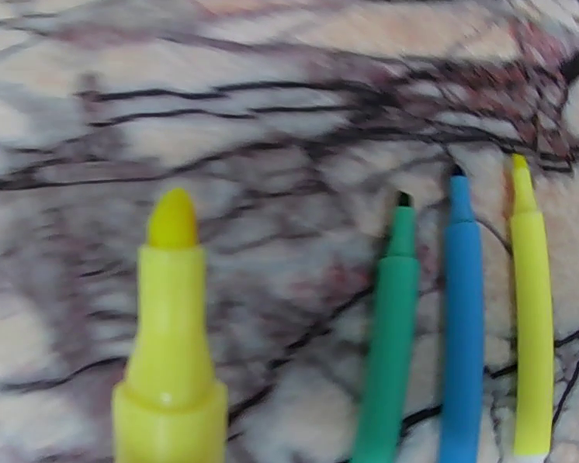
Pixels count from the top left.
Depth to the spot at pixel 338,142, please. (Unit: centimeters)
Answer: 20.3
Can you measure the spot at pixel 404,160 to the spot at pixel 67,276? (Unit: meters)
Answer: 0.137
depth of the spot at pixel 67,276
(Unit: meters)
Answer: 0.177
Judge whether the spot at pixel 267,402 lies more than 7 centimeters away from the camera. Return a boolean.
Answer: True
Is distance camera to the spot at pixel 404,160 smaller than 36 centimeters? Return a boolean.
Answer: True
